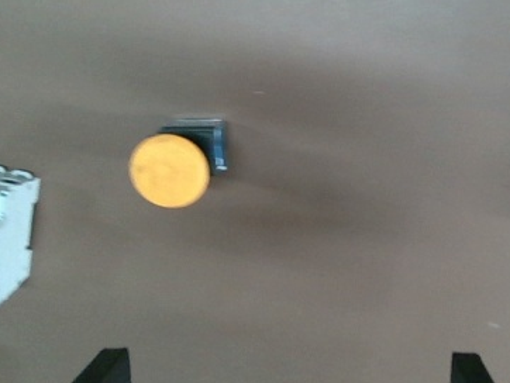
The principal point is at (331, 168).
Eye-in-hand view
Suppose the camera sits at the origin with axes x right, y down, z forward. Where, in metres, is the yellow button?
=> (-0.084, 0.001, 0.281)
